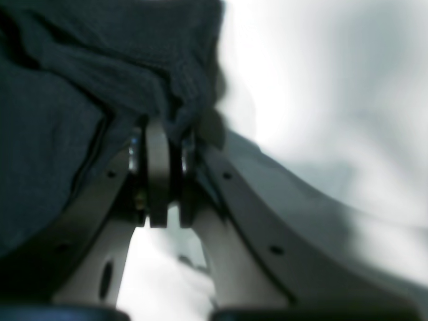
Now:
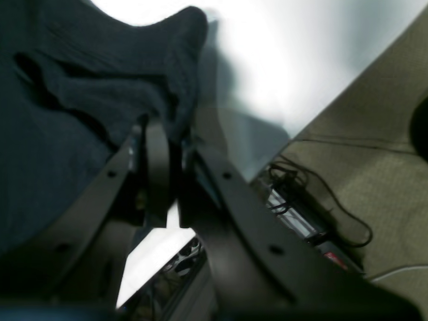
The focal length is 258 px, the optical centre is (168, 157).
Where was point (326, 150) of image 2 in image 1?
hidden
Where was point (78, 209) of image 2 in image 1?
on the gripper
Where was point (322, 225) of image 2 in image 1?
hidden
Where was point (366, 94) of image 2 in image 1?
out of view
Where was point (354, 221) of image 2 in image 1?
hidden
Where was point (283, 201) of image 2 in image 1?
hidden
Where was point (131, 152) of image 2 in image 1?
on the gripper
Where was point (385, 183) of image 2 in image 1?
out of view
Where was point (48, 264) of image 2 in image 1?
on the gripper
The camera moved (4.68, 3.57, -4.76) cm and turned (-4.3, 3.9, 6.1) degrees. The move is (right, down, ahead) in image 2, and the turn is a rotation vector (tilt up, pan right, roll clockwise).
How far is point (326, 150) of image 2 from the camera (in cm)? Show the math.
In image 1: hidden, so can't triangulate
Depth ≈ 75.5 cm
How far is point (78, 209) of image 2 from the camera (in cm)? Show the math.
In image 1: it moves with the camera, so can't triangulate
Depth ≈ 7.0 cm
